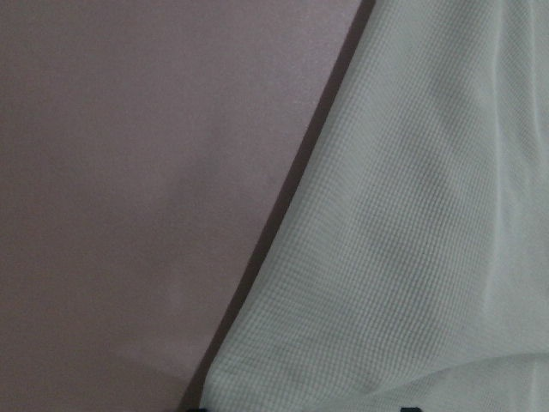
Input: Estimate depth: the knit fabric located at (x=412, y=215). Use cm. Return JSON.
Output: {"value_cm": 18.5}
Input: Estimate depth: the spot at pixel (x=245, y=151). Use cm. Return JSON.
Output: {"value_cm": 15.4}
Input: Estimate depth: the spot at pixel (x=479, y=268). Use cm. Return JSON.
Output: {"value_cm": 20.2}
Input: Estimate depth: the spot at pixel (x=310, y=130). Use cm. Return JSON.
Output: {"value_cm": 16.7}
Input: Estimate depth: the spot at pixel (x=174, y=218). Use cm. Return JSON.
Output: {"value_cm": 14.3}
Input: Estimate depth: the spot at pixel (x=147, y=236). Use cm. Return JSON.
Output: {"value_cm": 13.9}
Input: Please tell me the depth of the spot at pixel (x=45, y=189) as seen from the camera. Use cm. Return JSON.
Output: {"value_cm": 12.4}
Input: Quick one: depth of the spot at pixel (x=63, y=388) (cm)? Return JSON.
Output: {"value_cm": 12.8}
